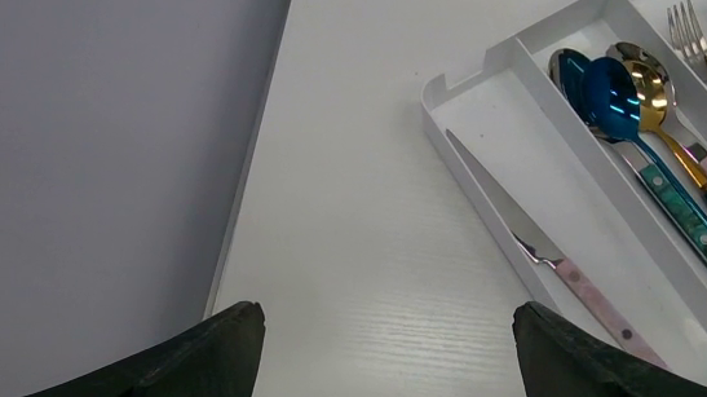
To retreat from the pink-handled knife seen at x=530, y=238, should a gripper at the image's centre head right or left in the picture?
left

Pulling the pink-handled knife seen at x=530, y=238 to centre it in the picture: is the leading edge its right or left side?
left

